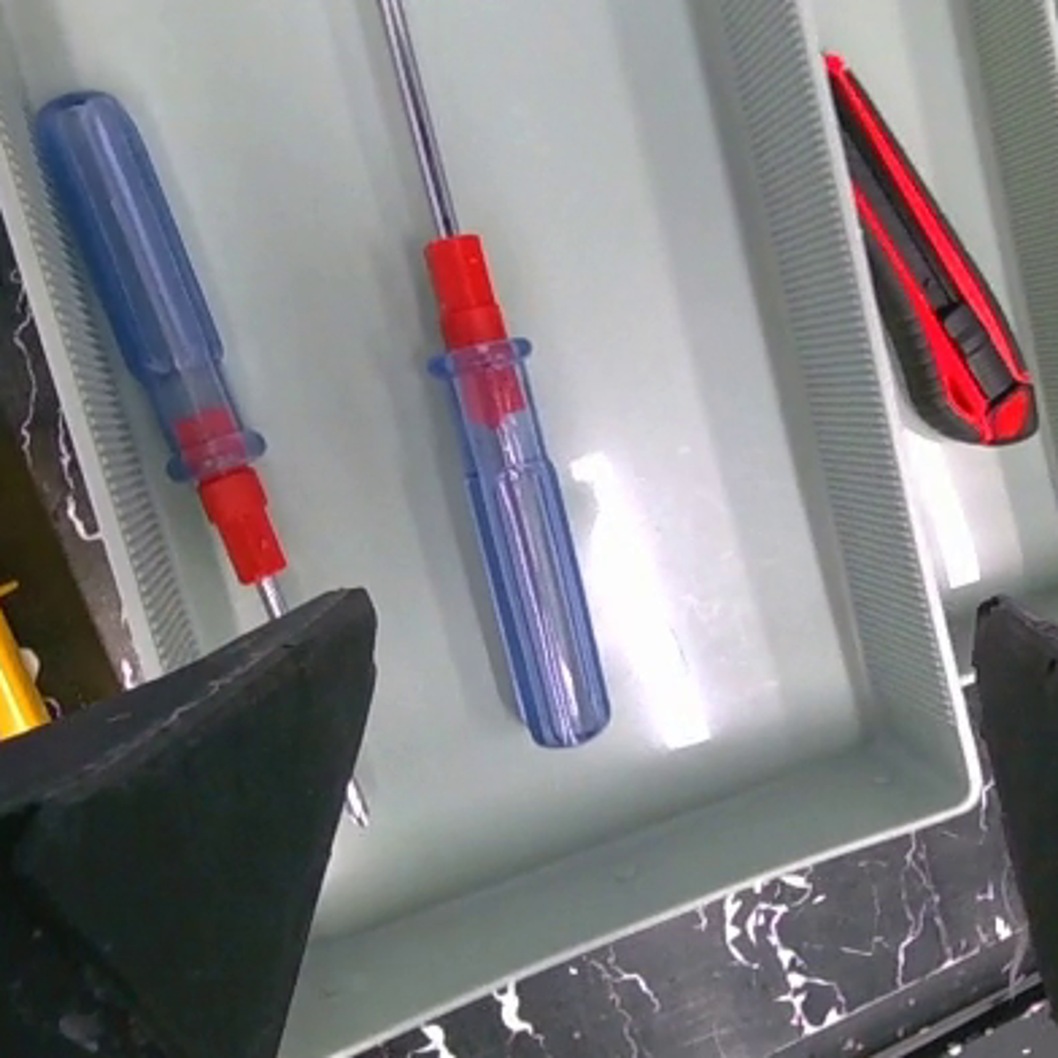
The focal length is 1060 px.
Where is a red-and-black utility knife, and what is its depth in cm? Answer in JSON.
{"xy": [967, 379], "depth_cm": 34.7}
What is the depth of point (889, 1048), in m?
0.52
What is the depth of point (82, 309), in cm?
21.1
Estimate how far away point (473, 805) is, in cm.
25.5
